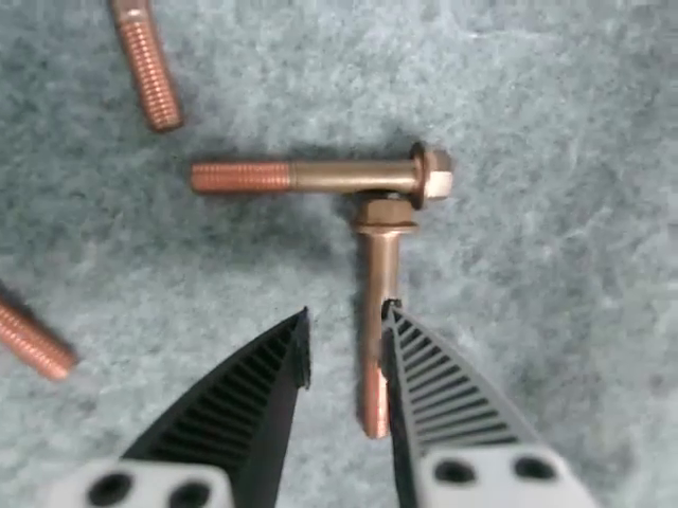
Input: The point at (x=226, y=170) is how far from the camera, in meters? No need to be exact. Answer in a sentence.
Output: The camera is separated from the point at (x=226, y=170) by 0.13 m.
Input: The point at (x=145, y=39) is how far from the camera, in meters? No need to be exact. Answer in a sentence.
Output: The camera is separated from the point at (x=145, y=39) by 0.13 m.
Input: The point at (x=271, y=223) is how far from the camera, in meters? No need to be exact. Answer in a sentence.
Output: The camera is separated from the point at (x=271, y=223) by 0.14 m.
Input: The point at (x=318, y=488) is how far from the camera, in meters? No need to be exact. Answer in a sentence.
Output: The camera is separated from the point at (x=318, y=488) by 0.15 m.
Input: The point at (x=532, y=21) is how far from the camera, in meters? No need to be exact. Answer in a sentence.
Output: The camera is separated from the point at (x=532, y=21) by 0.16 m.
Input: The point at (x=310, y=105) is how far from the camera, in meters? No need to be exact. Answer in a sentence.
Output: The camera is separated from the point at (x=310, y=105) by 0.14 m.
